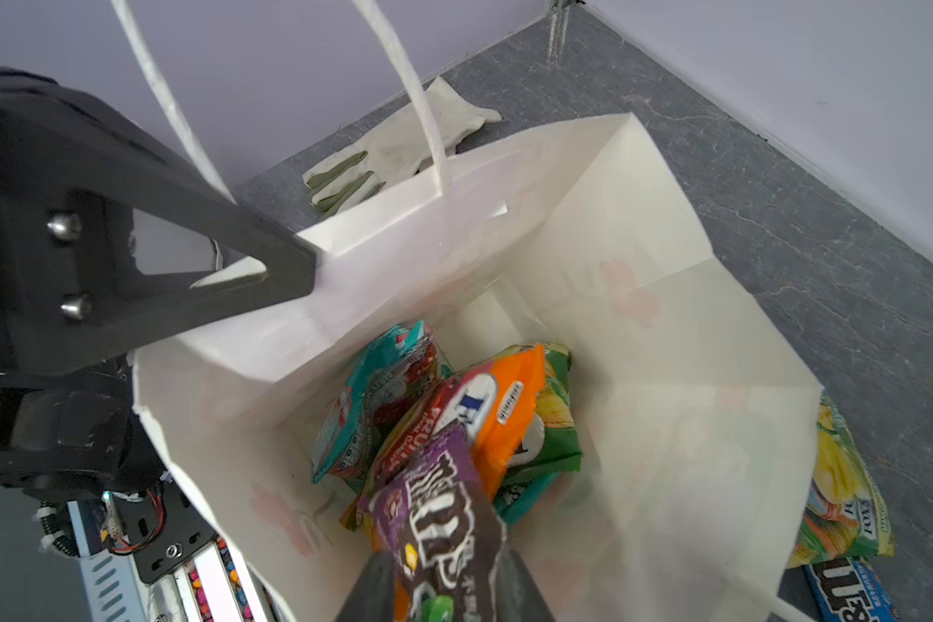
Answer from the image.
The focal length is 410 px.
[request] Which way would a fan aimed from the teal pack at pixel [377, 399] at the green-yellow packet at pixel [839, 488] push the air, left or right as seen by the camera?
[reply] Right
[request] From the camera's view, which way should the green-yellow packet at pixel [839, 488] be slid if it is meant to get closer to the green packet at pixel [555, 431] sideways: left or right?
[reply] Left
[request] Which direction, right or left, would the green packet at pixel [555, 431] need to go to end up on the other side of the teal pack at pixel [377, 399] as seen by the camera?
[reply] Left
